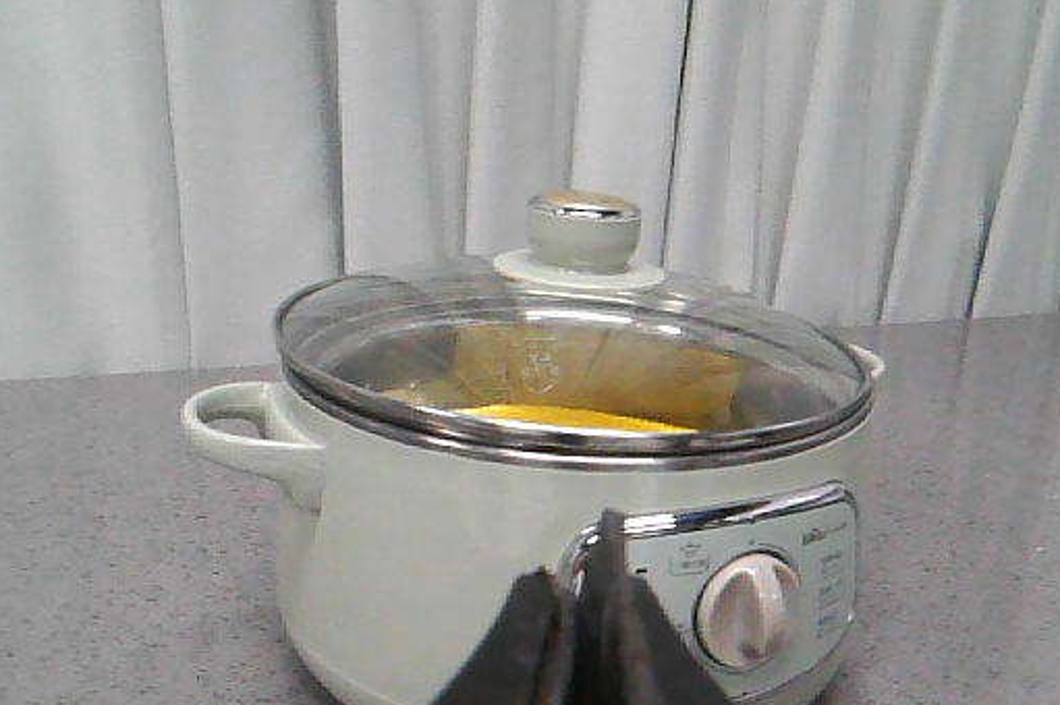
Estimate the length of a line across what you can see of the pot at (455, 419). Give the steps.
Actual size ≈ 21.8 cm
Edge pixels: (227, 465), (856, 458)
Apparent size = √((856 - 227)² + (465 - 458)²) = 629 px
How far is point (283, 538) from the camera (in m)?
0.39
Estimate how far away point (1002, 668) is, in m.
0.46
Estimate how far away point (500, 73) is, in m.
0.80
